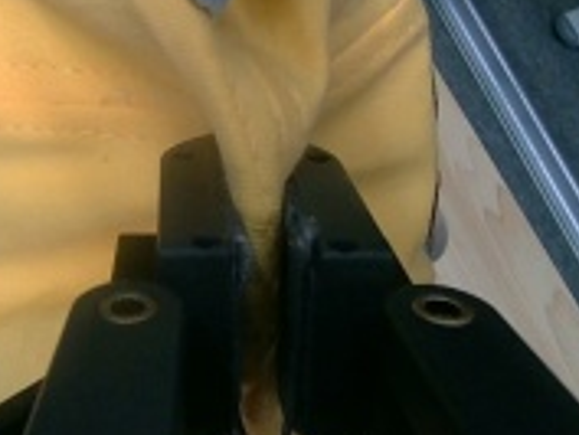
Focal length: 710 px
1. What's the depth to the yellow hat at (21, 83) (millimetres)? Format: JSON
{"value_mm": 104}
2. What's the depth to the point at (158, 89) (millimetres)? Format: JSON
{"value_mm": 104}
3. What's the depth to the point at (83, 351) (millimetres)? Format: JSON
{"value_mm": 65}
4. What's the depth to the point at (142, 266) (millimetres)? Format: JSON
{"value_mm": 86}
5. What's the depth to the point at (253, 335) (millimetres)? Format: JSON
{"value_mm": 92}
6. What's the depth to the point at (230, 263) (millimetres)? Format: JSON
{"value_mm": 79}
